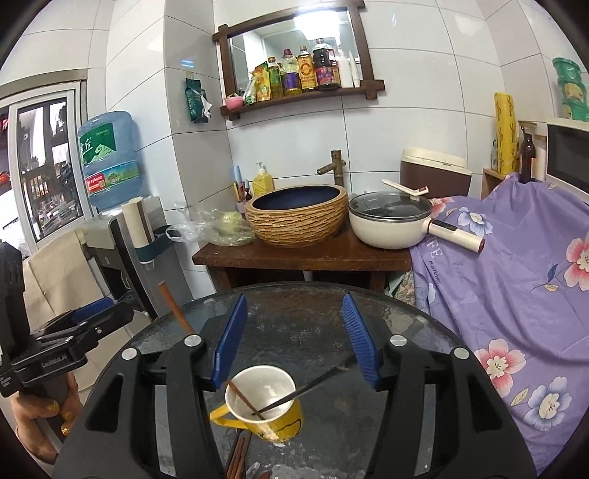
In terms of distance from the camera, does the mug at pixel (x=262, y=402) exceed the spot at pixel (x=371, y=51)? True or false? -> False.
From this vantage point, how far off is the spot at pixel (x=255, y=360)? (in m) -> Roughly 0.375 meters.
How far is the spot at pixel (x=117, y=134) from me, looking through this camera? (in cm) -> Roughly 60.6 centimeters.
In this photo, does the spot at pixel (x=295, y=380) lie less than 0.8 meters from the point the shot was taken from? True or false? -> True.
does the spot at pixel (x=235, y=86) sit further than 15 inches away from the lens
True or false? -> True.
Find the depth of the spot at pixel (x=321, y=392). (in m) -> Roughly 0.297 meters.
